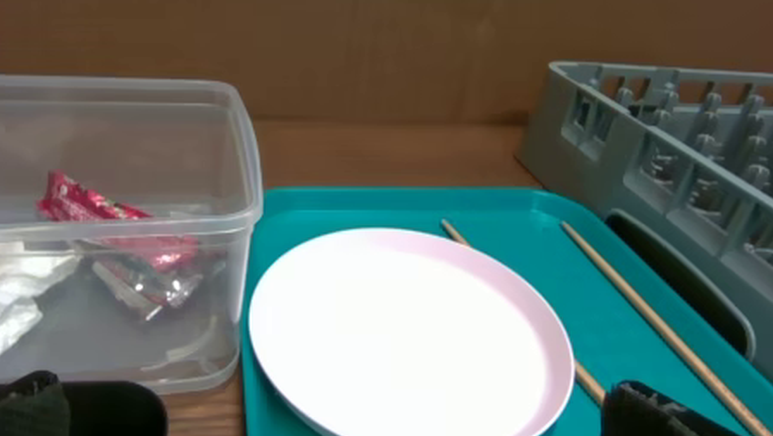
Query: Can you confirm the red wrapper at [73, 202] lies to the right of the end effector?
1) No
2) Yes
Result: 1) No
